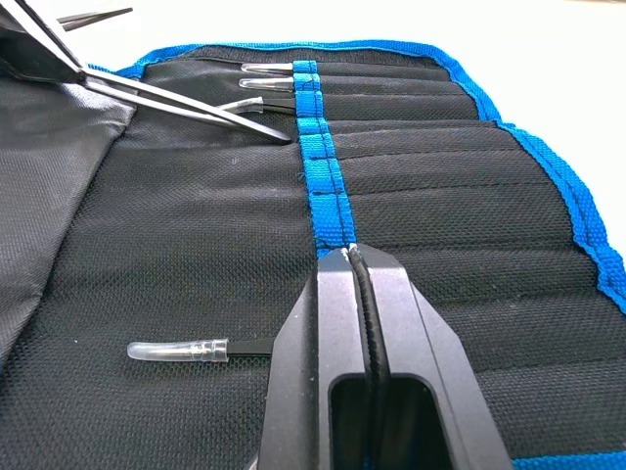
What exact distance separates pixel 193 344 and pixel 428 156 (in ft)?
0.347

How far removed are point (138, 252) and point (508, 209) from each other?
120 mm

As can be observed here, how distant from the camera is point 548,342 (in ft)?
0.339

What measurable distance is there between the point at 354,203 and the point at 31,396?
4.07 inches

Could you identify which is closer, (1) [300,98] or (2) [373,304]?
(2) [373,304]

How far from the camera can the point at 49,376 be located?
9.6cm

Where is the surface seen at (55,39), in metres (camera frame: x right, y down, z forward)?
(-0.103, -0.077, 0.152)

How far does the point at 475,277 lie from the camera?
0.114 m

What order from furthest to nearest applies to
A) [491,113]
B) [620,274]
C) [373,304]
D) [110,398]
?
[491,113] > [620,274] > [110,398] > [373,304]

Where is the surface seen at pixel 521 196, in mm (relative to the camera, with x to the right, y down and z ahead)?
(73, -13, 132)

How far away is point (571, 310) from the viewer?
11.0cm

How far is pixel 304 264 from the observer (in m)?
0.119

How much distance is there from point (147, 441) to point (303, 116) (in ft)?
0.438

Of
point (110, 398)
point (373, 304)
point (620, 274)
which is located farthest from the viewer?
point (620, 274)

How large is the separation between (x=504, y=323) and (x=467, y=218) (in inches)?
1.40

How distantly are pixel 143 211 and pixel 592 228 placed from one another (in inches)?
5.80

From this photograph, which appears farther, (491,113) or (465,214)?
(491,113)

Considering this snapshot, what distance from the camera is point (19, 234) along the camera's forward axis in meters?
0.113

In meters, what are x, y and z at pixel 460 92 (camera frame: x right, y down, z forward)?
(0.075, -0.071, 0.193)

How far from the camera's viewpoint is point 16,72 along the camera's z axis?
156 millimetres

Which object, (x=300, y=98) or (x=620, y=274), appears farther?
(x=300, y=98)

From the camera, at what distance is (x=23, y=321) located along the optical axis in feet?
0.332

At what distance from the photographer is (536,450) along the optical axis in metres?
0.086
